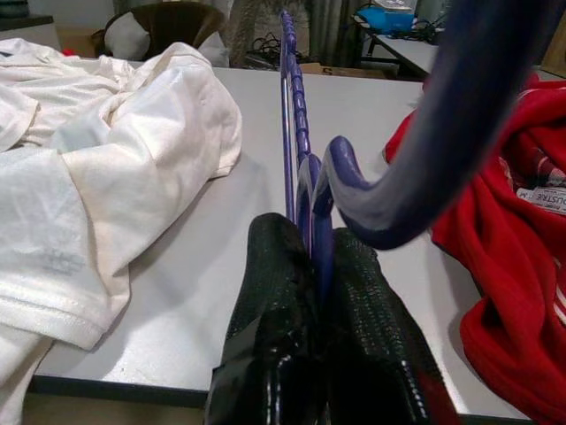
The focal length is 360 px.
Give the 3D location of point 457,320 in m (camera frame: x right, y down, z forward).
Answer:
(0.108, 0.068, 0.216)

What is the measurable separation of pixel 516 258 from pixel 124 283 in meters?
0.240

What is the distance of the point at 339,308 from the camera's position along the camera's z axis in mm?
64

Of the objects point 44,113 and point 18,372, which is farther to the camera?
point 44,113

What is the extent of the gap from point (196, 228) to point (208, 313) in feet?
0.275

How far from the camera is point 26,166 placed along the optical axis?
17.6cm

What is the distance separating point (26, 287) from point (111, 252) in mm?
41

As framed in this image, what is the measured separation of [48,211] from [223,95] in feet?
0.708

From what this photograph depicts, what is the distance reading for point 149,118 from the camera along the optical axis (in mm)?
237

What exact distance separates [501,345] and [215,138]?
26.5 cm

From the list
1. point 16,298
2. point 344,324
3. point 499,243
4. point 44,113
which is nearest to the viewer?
point 344,324

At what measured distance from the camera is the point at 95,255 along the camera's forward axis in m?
0.188

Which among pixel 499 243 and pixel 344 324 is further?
pixel 499 243

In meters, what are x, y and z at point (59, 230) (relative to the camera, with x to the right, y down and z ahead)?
(-0.110, 0.011, 0.177)

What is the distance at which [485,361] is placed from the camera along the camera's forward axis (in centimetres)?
18.4

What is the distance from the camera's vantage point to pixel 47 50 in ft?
1.941

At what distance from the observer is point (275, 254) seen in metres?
0.073

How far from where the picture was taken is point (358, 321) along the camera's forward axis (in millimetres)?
60

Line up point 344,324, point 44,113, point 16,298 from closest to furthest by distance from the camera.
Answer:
point 344,324, point 16,298, point 44,113

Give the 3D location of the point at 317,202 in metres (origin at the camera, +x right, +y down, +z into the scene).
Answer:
(0.008, -0.002, 0.077)

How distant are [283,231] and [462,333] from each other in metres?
0.169

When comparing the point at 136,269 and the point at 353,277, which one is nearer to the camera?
the point at 353,277

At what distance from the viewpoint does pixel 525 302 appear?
7.65 inches
